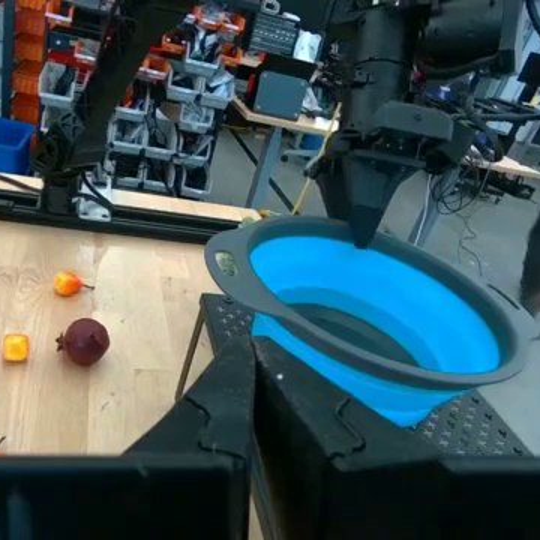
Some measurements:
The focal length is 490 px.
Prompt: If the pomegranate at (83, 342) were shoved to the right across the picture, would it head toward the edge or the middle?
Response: the middle

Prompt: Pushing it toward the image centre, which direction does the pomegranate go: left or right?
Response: right

